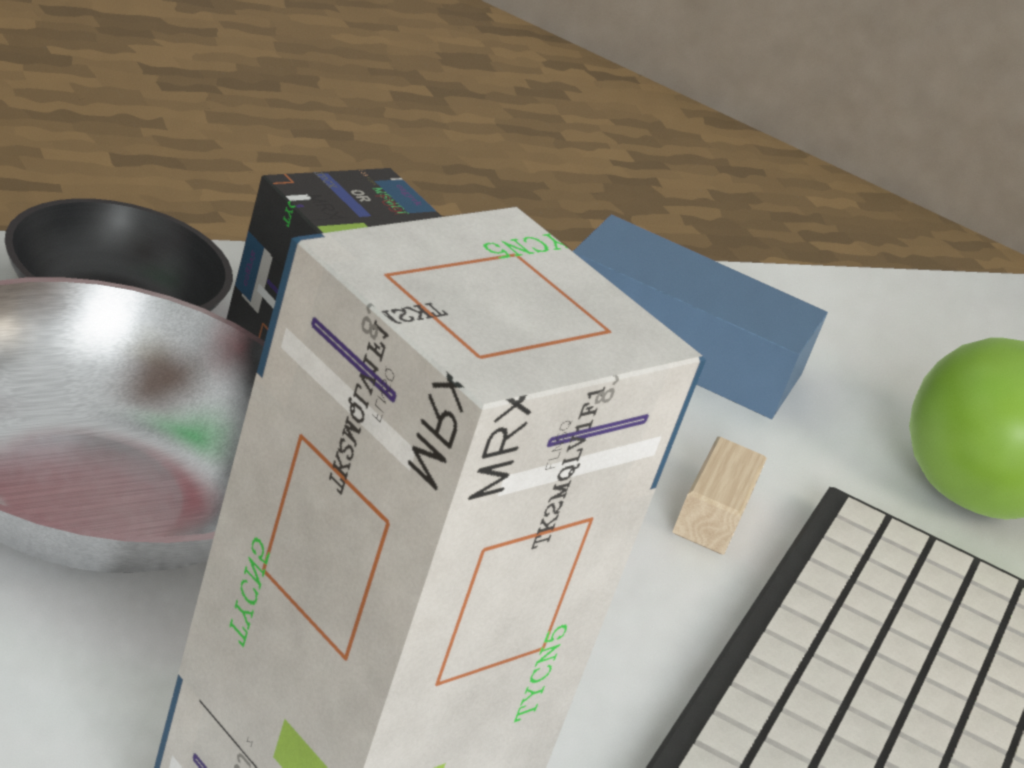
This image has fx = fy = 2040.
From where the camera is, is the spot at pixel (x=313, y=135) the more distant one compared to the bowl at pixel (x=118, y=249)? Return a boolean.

true

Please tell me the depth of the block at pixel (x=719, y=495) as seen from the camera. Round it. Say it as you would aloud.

seventy-eight centimetres

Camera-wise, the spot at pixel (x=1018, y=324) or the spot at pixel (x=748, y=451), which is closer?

the spot at pixel (x=748, y=451)

